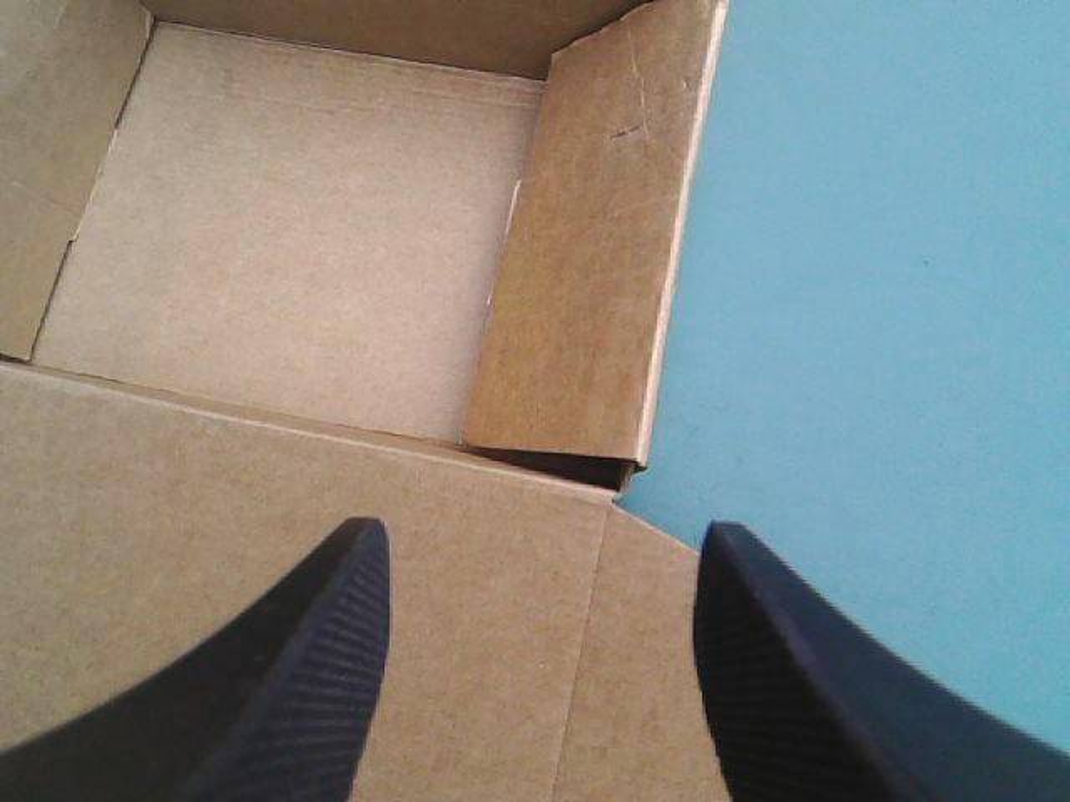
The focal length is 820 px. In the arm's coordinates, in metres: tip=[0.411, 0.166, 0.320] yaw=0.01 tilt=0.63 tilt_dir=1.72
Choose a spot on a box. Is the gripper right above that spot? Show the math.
Box: pixel (340, 254)
Where the gripper would land: (583, 581)
Gap right in the image ~ -0.109 m
Gap up in the image ~ 0.139 m
Image right, in the arm's axes = (cos(yaw), sin(yaw)) = (cos(0.01), sin(0.01)) = (1.000, 0.010)
Image up, in the arm's axes = (-sin(yaw), cos(yaw)) = (-0.010, 1.000)
Move = gap right * image right + gap up * image up = -0.109 * (1.000, 0.010) + 0.139 * (-0.010, 1.000) = (-0.110, 0.138) m
New position = tip + move = (0.411, 0.166) + (-0.110, 0.138) = (0.301, 0.304) m
Distance to move = sqrt((-0.110)**2 + 0.138**2) = 0.176 m
Lined up (within 0.02 m)? 0.176 >= 0.02, so no
